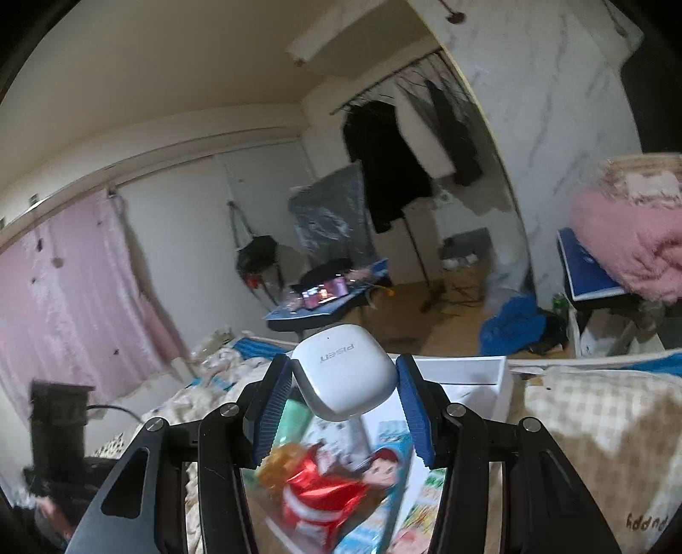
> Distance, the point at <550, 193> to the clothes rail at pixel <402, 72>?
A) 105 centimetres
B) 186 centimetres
A
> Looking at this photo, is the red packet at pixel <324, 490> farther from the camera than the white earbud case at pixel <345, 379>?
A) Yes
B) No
A
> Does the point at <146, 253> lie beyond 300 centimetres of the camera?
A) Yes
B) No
B
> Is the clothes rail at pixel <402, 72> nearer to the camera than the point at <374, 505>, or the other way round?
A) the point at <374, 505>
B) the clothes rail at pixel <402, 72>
A
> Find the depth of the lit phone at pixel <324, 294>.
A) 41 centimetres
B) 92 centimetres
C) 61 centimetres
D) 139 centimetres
B
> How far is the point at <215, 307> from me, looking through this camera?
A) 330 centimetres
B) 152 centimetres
B
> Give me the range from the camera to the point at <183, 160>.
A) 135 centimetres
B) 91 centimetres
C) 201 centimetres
A
